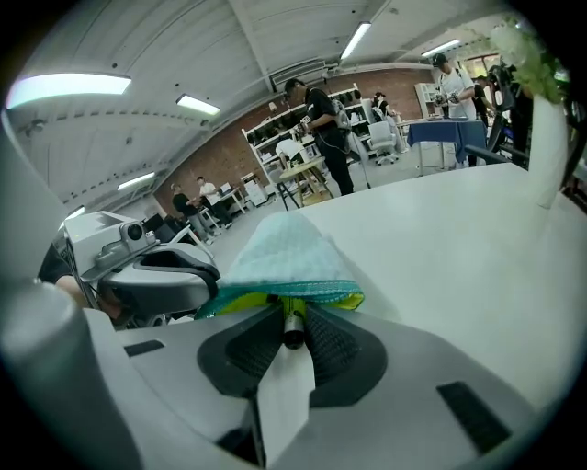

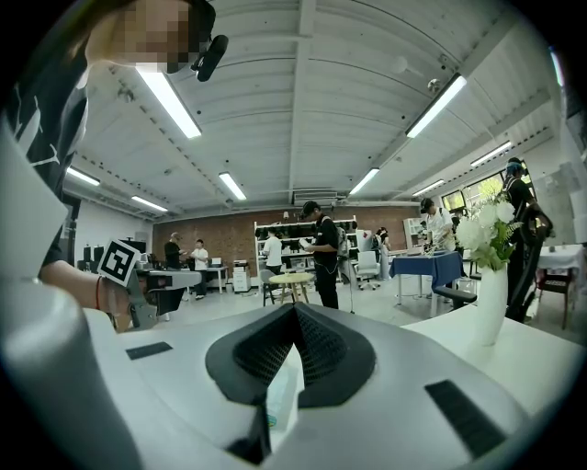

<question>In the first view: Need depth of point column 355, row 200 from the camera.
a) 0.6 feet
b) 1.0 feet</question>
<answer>b</answer>
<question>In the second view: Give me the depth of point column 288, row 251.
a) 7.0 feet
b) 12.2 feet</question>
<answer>b</answer>
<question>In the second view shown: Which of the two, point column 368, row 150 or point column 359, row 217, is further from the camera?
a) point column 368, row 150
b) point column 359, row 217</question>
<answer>b</answer>
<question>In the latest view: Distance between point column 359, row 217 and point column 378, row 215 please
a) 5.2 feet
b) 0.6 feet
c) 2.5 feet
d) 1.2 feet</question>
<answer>c</answer>
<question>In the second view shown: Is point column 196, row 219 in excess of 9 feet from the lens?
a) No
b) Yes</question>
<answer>b</answer>
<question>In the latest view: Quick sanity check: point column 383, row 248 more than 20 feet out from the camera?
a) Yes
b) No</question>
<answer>b</answer>
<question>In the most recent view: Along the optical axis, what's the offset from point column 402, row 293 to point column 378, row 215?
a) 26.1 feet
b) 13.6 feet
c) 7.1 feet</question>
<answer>c</answer>
